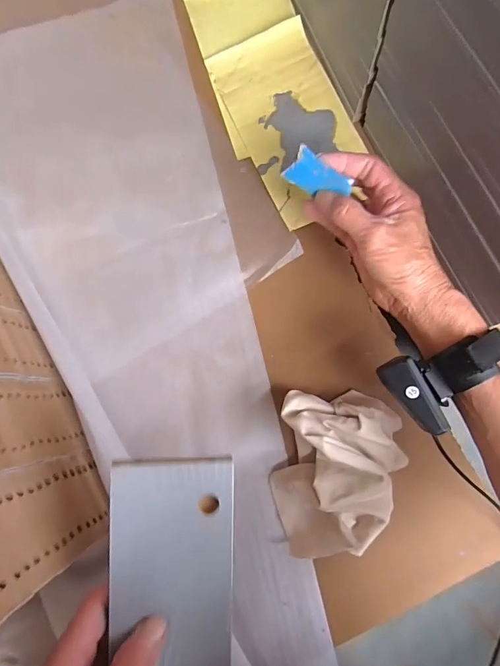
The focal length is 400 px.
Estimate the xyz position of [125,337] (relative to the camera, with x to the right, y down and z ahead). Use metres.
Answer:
(-0.139, 0.006, 0.445)

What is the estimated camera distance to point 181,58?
485 millimetres

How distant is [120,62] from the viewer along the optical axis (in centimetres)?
50.0

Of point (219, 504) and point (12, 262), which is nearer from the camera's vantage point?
point (219, 504)

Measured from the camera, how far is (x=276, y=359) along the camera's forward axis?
43.7cm

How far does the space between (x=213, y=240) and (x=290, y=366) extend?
0.17m

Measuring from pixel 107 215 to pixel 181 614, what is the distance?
0.41m

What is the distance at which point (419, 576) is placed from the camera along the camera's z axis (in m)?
0.41

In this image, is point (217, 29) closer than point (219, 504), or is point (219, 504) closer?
point (219, 504)

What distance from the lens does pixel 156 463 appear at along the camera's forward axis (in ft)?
0.89

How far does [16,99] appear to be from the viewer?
1.598 feet

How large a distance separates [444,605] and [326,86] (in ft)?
2.18

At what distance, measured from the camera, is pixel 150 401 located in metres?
0.43

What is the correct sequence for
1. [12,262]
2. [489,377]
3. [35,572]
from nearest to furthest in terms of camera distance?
[35,572]
[489,377]
[12,262]

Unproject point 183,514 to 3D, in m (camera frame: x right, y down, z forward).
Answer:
(-0.045, 0.123, 0.270)

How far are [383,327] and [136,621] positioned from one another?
340mm

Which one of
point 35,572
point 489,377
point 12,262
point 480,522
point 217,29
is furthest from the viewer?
point 217,29

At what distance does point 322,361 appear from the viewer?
1.418ft

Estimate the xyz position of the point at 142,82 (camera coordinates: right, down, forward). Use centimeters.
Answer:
(-13.4, -31.1, 49.5)

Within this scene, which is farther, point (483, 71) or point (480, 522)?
point (480, 522)

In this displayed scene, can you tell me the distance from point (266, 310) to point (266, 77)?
28.1 cm

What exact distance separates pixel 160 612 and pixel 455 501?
294 millimetres

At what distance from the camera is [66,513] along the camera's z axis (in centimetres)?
33.3
